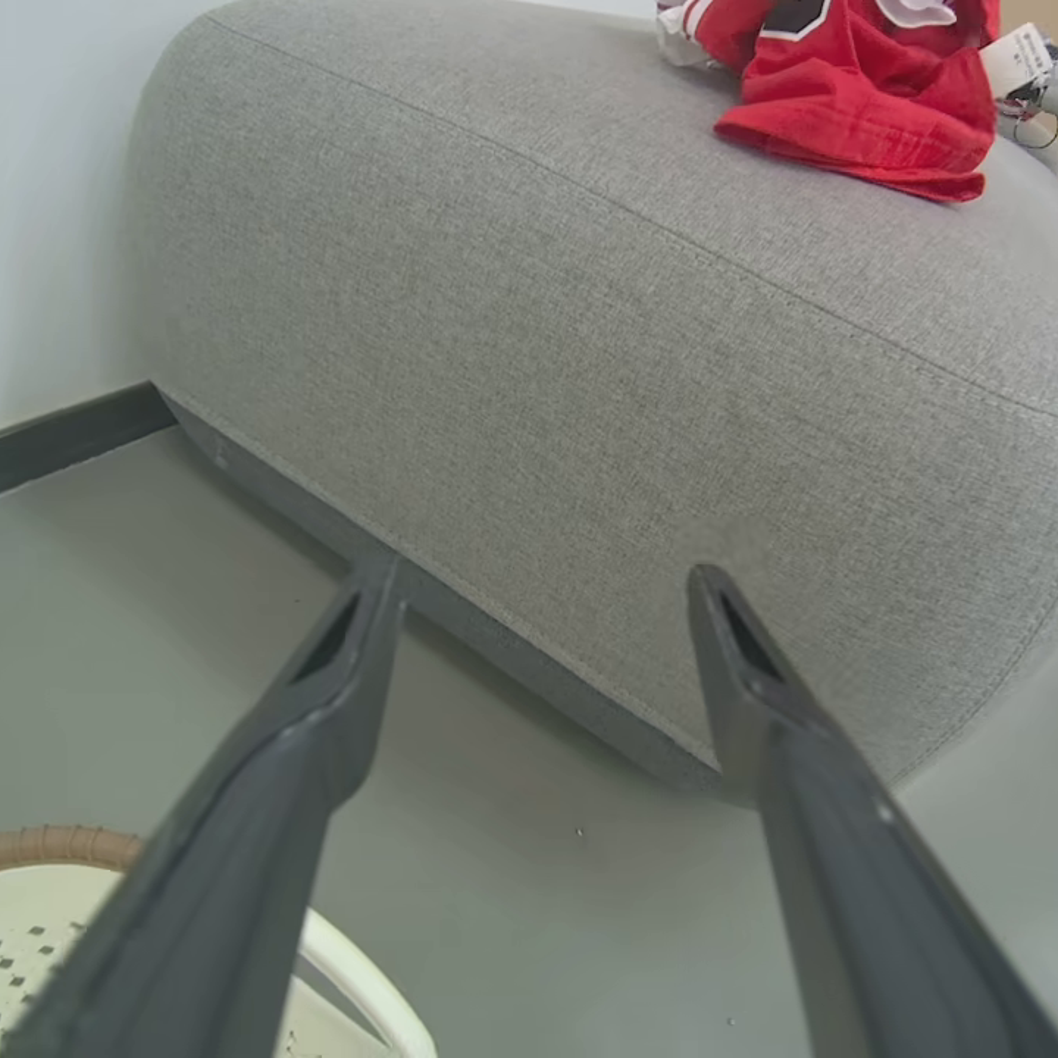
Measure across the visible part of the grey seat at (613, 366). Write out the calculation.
Actual size ≈ 33.6 cm
Opposite edges: (512, 674), (710, 72)
Apparent size = √((710 − 512)² + (674 − 72)²) = 634 px
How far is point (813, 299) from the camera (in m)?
0.274
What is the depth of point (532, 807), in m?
0.438
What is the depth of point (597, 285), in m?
0.290
